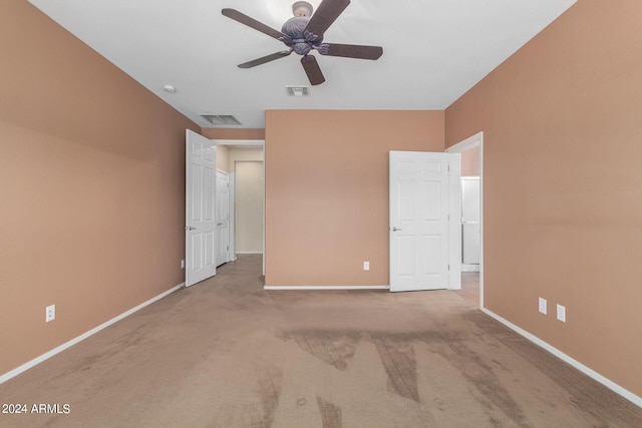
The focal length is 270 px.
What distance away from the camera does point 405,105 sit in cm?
391

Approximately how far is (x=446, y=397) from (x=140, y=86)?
431 cm

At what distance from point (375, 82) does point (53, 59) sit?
120 inches

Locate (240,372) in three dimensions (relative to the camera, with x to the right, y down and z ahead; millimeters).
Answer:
(-585, 1147, 1938)

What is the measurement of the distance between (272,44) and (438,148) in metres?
2.83

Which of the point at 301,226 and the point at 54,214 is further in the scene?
the point at 301,226

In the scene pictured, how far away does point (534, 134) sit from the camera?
2.40 meters

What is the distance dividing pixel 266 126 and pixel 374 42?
207cm

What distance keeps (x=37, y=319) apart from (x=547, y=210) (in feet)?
13.7

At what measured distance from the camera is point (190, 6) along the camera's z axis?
203 centimetres

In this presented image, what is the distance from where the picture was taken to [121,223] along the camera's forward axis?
2.95m

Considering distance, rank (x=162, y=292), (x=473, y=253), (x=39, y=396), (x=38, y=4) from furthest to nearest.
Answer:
(x=473, y=253) → (x=162, y=292) → (x=38, y=4) → (x=39, y=396)

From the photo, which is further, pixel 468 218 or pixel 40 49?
pixel 468 218

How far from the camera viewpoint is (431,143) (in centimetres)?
411

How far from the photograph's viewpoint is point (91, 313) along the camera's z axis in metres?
2.54

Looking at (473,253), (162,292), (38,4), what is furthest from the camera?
(473,253)

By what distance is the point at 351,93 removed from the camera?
3.51 metres

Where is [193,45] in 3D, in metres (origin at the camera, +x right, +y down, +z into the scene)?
(-1.20, -1.58, 2.51)

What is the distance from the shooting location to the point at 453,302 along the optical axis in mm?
3436

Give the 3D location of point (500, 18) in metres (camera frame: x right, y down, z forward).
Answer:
(1.44, -1.58, 2.16)

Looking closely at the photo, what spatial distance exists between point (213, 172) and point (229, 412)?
3.95m

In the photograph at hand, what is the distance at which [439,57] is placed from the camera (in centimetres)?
271

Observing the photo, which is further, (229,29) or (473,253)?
(473,253)
